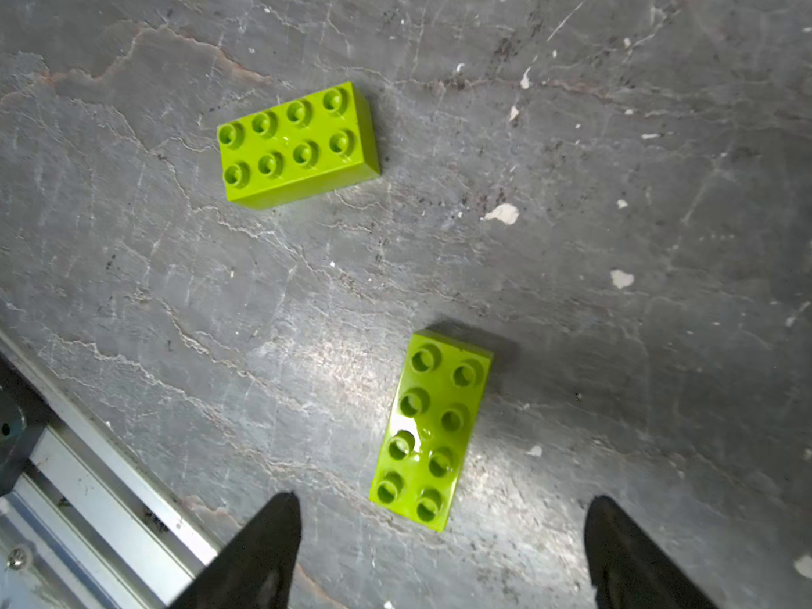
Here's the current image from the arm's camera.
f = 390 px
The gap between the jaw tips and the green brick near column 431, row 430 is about 2.0 in.
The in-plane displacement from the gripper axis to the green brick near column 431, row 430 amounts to 0.1 in to the left and 0.8 in down.
